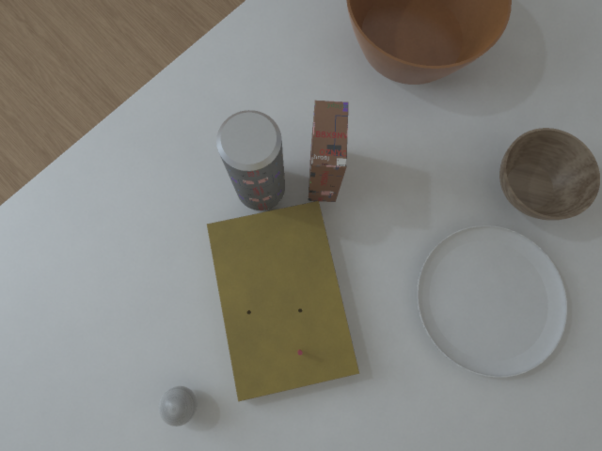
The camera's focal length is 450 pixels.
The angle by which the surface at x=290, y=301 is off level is 0 degrees.
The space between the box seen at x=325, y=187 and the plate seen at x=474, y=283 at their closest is 112 millimeters.
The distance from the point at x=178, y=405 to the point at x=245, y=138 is 248 millimeters.
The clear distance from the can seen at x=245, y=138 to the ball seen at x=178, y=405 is 188 millimeters.
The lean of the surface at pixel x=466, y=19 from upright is 22 degrees.
